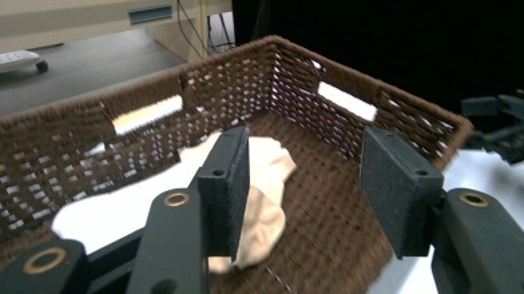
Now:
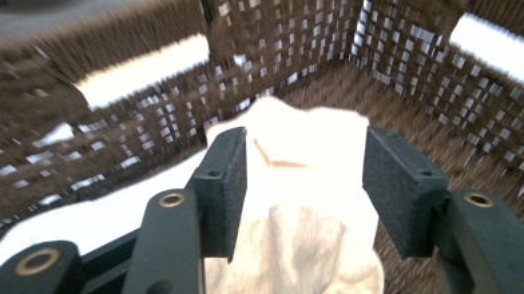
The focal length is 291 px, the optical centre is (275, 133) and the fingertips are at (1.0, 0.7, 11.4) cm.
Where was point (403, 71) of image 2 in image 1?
[301, 114]
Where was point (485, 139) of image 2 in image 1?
[348, 149]
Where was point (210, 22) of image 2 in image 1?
[183, 88]
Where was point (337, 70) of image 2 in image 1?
[263, 116]
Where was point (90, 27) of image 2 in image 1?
[125, 91]
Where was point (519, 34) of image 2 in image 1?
[343, 90]
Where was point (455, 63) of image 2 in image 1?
[323, 107]
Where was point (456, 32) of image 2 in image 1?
[319, 90]
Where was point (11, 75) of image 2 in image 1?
[84, 115]
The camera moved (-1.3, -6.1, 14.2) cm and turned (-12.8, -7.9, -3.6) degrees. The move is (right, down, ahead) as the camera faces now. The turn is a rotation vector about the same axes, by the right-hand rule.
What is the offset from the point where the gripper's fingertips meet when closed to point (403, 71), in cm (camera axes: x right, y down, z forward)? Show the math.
In image 1: (301, 114)
Lens distortion: small
Corrected for the turn = (301, 114) rotated by (12.8, 7.9, 3.6) degrees = (348, 48)
Disparity in x = 348 − 403 = -55 px
Pixels from centre = 348 − 275 = 73 px
Depth = (focal length × move right − pixels from centre × move ahead) ÷ disparity = (291 × (-1.3) − 73 × 14.2) ÷ (-55) = (-378.3 − 1036.6) ÷ (-55) = -1414.9 ÷ (-55) = 25.7 cm
Right of the camera = (x − centre x) × depth ÷ focal length = (403 − 275) × 25.7 ÷ 291 = 11.3 cm
Down from the camera = (y − centre y) × depth ÷ focal length = (71 − 133) × 25.7 ÷ 291 = -5.5 cm
Offset = (right, down, depth) − fingertips = (11.3, -5.5, 25.7) − (1.0, 0.7, 11.4) = (10.3, -6.2, 14.3) cm
Would the fingertips close on that exact spot? no
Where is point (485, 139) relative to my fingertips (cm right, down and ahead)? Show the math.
In image 1: (348, 149)
Lens distortion: small
Corrected for the turn = (348, 149) rotated by (12.8, 7.9, 3.6) degrees = (395, 89)
Disparity in x = 395 − 485 = -90 px
Pixels from centre = 395 − 275 = 120 px
Depth = (focal length × move right − pixels from centre × move ahead) ÷ disparity = (291 × (-1.3) − 120 × 14.2) ÷ (-90) = (-378.3 − 1704) ÷ (-90) = -2082.3 ÷ (-90) = 23.1 cm
Right of the camera ≈ 16.9 cm
Down from the camera ≈ 0.5 cm
Offset = (right, down, depth) − fingertips = (16.9, 0.5, 23.1) − (1.0, 0.7, 11.4) = (15.9, -0.2, 11.7) cm
Would the fingertips close on that exact spot? no
